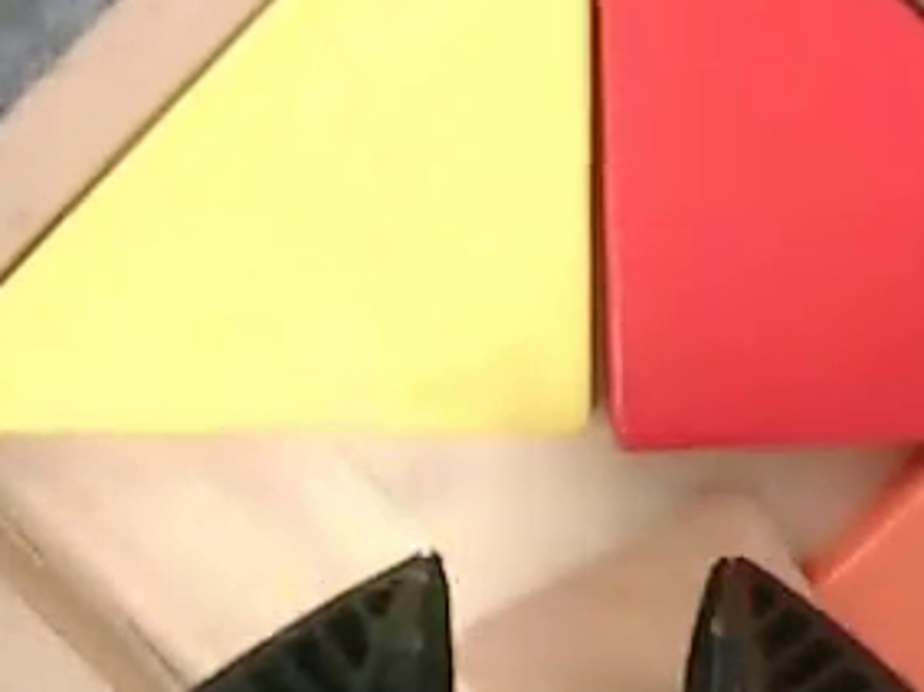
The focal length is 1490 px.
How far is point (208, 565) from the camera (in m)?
0.157
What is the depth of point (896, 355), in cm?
14.4
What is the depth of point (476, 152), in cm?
14.4
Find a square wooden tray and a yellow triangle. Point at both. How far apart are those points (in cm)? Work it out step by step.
Square wooden tray: pixel (86, 572), depth ≈ 15.7 cm
Yellow triangle: pixel (342, 241), depth ≈ 14.5 cm
Difference in the image plane ≈ 4.4 cm
Depth difference = 15.7 − 14.5 = 1.2 cm
Distance = √(difference in the image plane² + depth difference²) = √(4.4² + 1.2²) = 4.6 cm
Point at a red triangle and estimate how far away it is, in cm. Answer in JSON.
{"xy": [850, 244], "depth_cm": 14.4}
